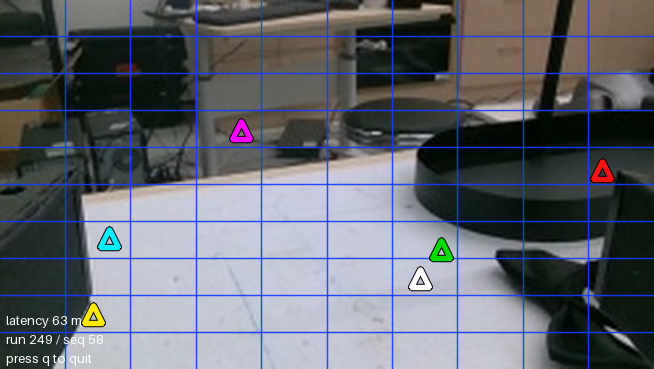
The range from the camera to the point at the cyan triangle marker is 38.2 cm.
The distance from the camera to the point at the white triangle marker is 33.8 cm.
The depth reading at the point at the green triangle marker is 36.9 cm.
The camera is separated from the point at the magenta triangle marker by 275.3 cm.
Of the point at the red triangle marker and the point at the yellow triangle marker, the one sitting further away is the point at the red triangle marker.
